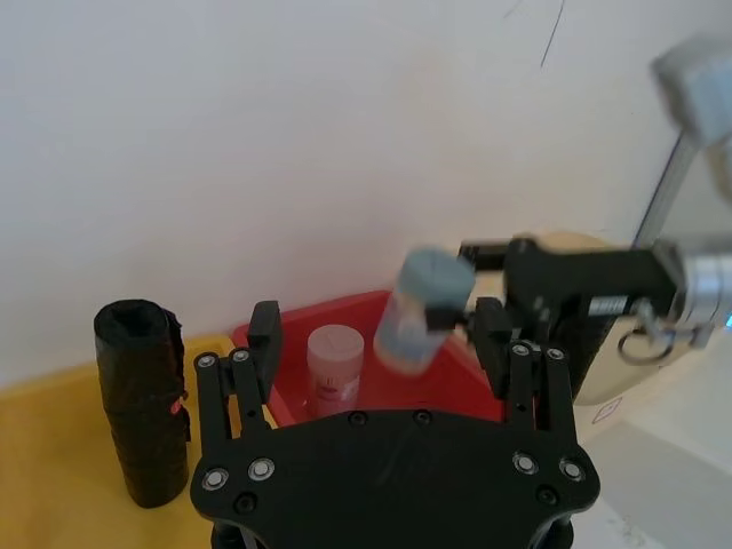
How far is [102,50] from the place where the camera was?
0.894ft

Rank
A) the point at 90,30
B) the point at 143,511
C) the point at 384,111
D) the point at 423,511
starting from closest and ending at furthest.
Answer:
the point at 423,511 → the point at 90,30 → the point at 143,511 → the point at 384,111

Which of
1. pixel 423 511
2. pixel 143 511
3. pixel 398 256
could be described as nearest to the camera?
pixel 423 511

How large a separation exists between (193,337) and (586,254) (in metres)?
0.316

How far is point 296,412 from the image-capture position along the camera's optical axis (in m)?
0.450

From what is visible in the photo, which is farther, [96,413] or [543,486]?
[96,413]

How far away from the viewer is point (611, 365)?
58.6cm

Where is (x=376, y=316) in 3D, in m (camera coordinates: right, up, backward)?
(0.014, -0.046, -0.521)

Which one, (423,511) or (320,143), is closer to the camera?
(423,511)

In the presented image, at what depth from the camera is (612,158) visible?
70.1cm

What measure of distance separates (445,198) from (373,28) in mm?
206

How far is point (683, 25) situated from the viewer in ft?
2.088

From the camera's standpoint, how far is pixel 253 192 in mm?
371

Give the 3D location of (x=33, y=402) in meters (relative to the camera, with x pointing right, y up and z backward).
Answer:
(-0.245, -0.093, -0.329)

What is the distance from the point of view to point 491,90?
492mm

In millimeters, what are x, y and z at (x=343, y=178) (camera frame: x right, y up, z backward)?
(-20, 91, -422)

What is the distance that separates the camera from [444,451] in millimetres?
112

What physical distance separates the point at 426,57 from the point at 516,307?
0.905ft

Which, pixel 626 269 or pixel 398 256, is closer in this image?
pixel 626 269

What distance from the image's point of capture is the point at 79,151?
28.5cm

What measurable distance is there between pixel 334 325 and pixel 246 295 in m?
0.090

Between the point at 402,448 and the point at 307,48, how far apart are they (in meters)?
0.330

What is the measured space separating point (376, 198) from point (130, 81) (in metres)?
0.240
